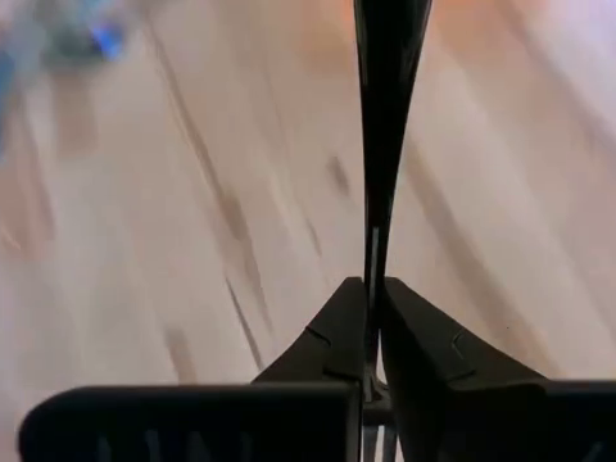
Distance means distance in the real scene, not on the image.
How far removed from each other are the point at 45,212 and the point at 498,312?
10.97 inches

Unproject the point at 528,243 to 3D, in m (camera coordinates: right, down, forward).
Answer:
(0.121, 0.007, 0.220)

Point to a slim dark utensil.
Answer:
(388, 77)

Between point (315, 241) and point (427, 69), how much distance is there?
128 mm

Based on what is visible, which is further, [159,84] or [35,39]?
[35,39]

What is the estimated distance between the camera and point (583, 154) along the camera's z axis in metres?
0.225

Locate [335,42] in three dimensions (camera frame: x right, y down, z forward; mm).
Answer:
(18, -122, 269)

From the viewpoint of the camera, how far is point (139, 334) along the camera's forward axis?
24.7 cm

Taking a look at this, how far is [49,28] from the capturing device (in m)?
0.311

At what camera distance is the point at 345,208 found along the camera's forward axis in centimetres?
24.3

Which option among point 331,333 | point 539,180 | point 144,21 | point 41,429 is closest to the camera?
point 41,429

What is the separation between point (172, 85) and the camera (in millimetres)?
283

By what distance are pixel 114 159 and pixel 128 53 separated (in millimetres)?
78

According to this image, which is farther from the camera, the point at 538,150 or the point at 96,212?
the point at 96,212

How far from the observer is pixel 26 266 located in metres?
0.269

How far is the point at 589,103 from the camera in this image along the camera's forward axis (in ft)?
0.759

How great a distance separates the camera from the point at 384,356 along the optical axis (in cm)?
9.4

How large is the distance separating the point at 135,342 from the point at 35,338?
0.205ft
